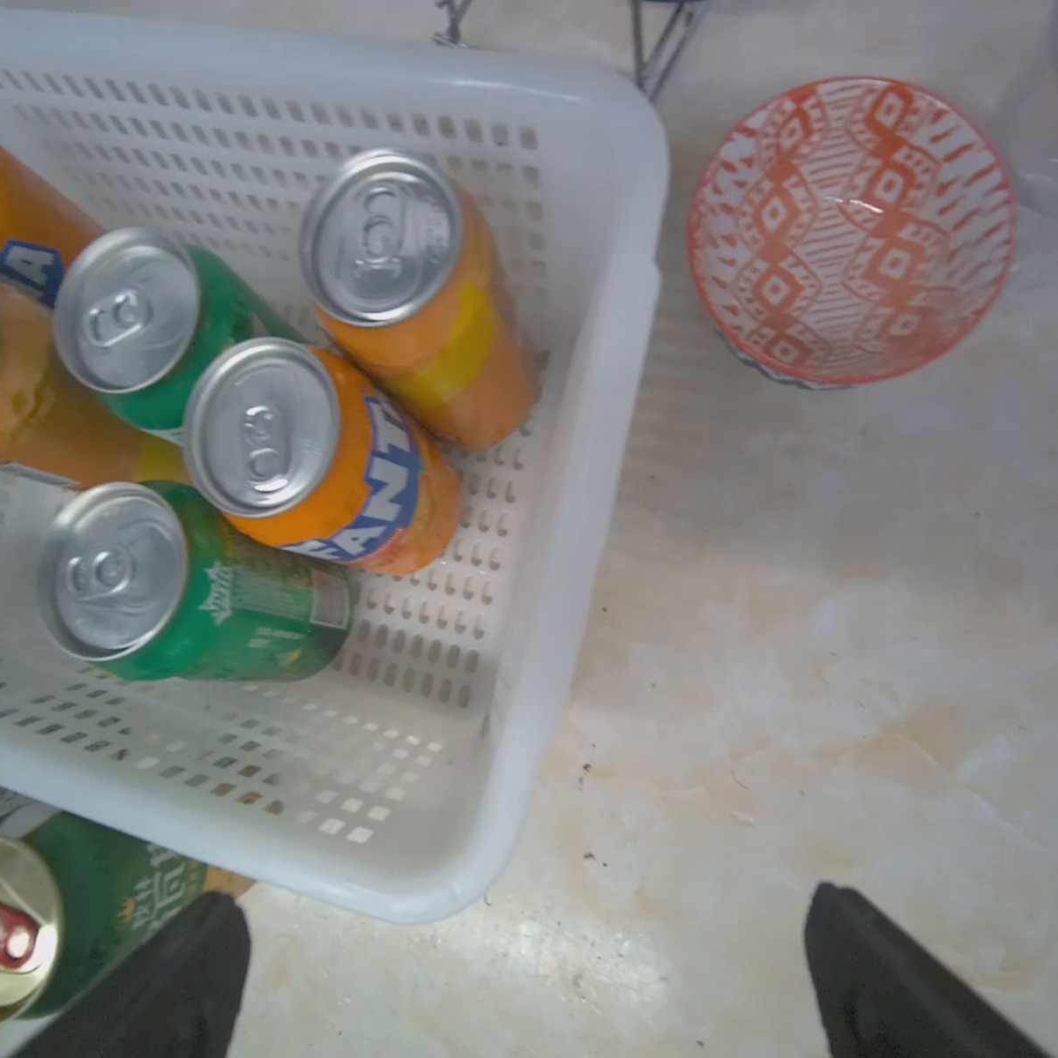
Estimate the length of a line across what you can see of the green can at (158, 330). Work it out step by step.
Actual span ≈ 5.7 cm
Edges: (99, 393), (224, 261)
Apparent span = √((224 - 99)² + (393 - 261)²) = 182 px
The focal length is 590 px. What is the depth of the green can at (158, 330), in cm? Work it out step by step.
Depth = focal length · actual span / apparent span = 590 · 5.7 / 182 = 18.5 cm
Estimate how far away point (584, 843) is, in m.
0.268
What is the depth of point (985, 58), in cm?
27.1
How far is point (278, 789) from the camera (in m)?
0.206
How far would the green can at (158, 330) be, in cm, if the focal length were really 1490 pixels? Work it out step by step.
Depth = focal length · actual span / apparent span = 1490 · 5.7 / 182 = 46.7 cm
